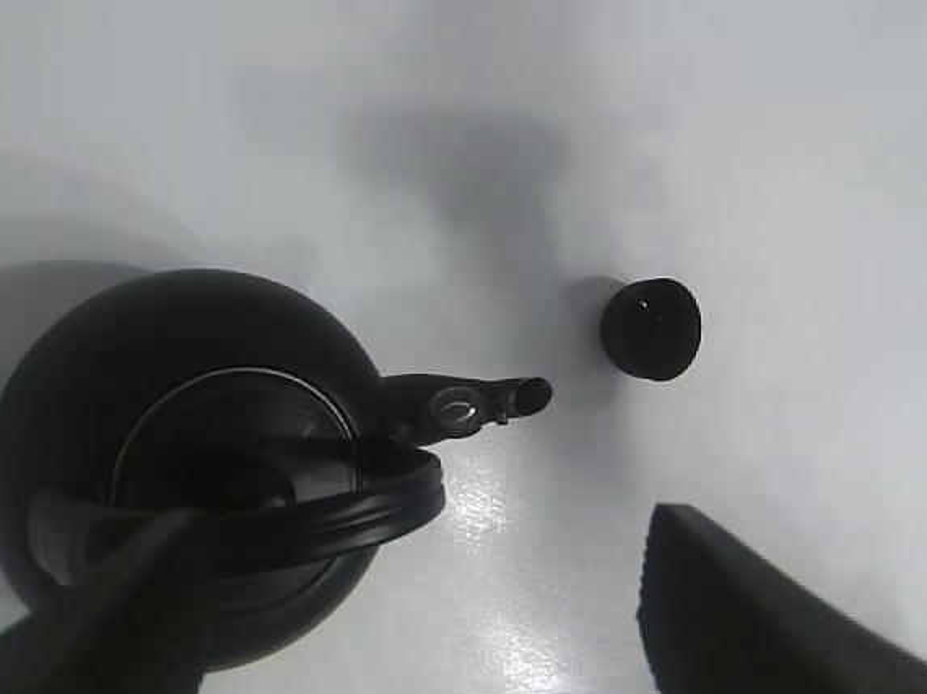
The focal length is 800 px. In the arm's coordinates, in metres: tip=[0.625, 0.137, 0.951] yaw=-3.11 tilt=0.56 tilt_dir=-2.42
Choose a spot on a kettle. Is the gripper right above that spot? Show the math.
Kettle: pixel (205, 390)
Going straight down, the gripper lands at: (231, 456)
Error right in the picture ~ -0.006 m
Error up in the picture ~ 0.018 m
Picture right, in the arm's axes = (cos(yaw), sin(yaw)) = (cos(-3.11), sin(-3.11)) = (-1.000, -0.032)
Picture up, in the arm's axes = (-sin(yaw), cos(yaw)) = (0.032, -1.000)
Move = error right * picture right + error up * picture up = -0.006 * (-1.000, -0.032) + 0.018 * (0.032, -1.000) = (0.007, -0.018) m
Goal = tip + move = (0.625, 0.137) + (0.007, -0.018) = (0.632, 0.119) m
Length of the move = sqrt(0.007**2 + (-0.018)**2) = 0.019 m
Lined up (within 0.02 m)? 0.019 < 0.02, so yes
